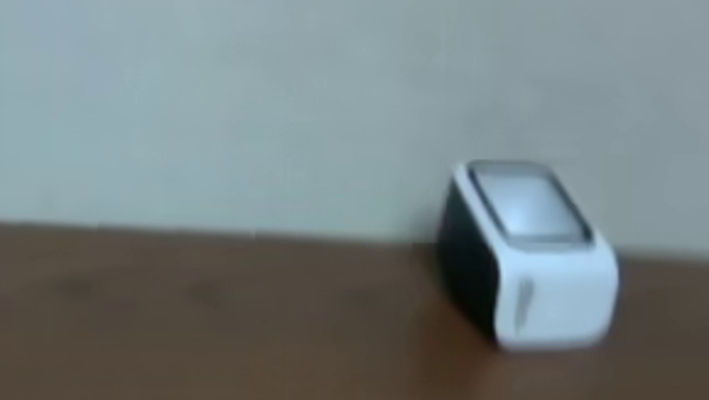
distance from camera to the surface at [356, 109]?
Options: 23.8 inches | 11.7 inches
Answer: 23.8 inches
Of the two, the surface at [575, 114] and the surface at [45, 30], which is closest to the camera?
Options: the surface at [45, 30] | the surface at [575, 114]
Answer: the surface at [45, 30]
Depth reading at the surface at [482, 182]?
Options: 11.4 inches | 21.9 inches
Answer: 21.9 inches
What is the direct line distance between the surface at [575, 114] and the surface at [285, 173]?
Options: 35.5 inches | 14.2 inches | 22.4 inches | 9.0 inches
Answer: 9.0 inches
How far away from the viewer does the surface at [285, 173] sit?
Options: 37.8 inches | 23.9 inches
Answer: 23.9 inches
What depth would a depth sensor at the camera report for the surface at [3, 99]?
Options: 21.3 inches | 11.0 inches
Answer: 21.3 inches
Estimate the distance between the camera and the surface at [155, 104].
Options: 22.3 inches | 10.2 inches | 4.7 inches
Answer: 22.3 inches
